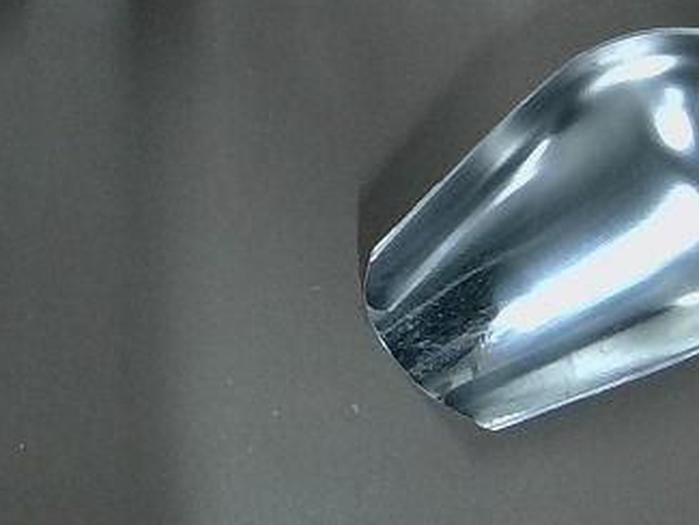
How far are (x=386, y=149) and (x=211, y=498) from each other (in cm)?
13.3

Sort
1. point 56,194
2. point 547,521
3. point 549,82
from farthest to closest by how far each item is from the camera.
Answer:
point 547,521
point 56,194
point 549,82

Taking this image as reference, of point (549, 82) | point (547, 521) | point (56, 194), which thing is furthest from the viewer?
point (547, 521)

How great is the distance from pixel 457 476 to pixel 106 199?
0.500 feet

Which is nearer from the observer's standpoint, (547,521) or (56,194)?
(56,194)

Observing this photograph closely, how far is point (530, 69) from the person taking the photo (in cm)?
34.8

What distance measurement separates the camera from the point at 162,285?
1.116ft

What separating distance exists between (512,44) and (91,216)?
0.516ft

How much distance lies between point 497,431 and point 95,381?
13.8cm

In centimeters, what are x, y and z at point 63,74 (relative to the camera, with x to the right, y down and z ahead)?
(-9.9, -6.5, 33.2)

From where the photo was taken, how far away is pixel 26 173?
33.3 centimetres

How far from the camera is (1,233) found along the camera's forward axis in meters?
0.334

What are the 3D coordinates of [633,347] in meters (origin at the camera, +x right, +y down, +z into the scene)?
(0.089, 0.026, 0.333)

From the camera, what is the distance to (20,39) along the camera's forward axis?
12.99 inches

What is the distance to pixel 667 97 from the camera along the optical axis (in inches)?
12.77

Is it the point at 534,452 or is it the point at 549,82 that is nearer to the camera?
the point at 549,82

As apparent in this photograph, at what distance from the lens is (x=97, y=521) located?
1.126ft

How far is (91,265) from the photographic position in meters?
0.337

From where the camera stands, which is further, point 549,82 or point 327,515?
point 327,515

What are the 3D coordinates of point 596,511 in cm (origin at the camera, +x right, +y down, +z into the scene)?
(8.2, 8.3, 35.9)

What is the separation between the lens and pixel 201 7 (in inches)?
13.20

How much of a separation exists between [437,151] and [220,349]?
10.1cm
